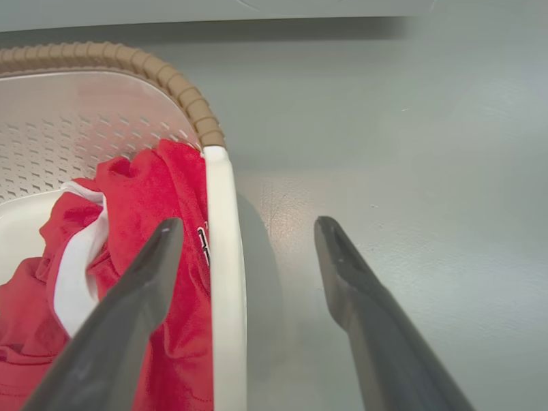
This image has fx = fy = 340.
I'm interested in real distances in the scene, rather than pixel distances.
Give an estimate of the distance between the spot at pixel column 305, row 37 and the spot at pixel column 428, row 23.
11.0 centimeters
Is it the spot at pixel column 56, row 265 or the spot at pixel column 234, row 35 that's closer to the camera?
the spot at pixel column 56, row 265
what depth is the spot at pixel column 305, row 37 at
32.5 centimeters
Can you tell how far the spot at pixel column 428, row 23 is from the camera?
30.9 centimeters
